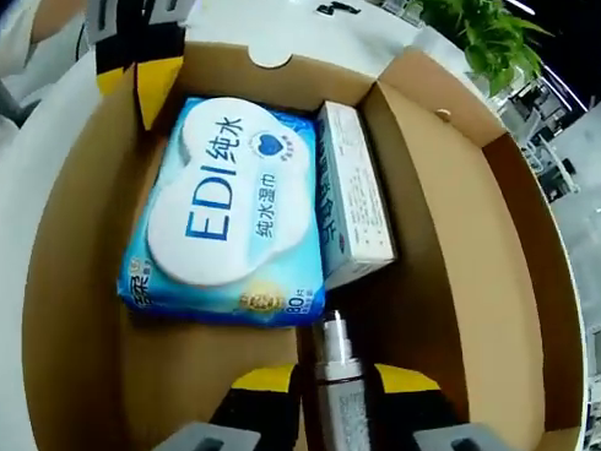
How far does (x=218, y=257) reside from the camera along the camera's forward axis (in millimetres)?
96

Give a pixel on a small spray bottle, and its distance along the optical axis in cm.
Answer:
(342,423), 10.2 cm

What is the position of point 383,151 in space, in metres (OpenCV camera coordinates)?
(0.048, -0.045, 0.143)

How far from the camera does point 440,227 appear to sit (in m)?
0.10

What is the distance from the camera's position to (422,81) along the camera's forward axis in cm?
15.7

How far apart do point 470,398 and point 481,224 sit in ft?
0.35

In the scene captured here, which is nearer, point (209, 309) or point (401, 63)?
point (209, 309)

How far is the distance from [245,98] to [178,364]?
0.17m

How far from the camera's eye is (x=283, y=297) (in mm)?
108

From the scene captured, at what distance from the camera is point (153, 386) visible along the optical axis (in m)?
0.11

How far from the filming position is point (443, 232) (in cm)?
10.3

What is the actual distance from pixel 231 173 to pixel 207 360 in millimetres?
103

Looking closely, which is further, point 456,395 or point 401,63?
point 401,63

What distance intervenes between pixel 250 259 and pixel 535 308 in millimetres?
218

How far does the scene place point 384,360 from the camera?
0.376ft

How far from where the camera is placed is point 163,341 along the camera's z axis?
12.2 centimetres

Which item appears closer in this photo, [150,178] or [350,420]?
[350,420]

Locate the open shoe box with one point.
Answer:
(72,319)

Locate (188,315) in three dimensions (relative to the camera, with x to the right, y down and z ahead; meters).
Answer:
(-0.054, 0.041, 0.109)
